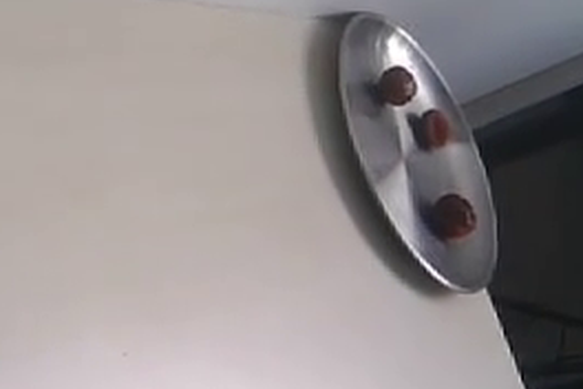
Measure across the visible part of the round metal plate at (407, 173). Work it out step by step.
Physical size ≈ 20.8 cm
Edge pixels: (364, 14), (470, 291)
Size in pixels = sqrt((470 - 364)^2 + (291 - 14)^2) = 297 px
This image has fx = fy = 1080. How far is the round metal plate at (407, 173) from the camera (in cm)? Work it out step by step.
Distance from the camera = focal length * physical size / size in pixels = 1080 * 20.8 / 297 = 75.6 cm
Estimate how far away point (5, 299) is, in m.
0.416
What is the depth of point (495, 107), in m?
1.398
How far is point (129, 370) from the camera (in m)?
0.458
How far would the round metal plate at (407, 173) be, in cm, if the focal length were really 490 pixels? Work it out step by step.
Distance from the camera = focal length * physical size / size in pixels = 490 * 20.8 / 297 = 34.3 cm
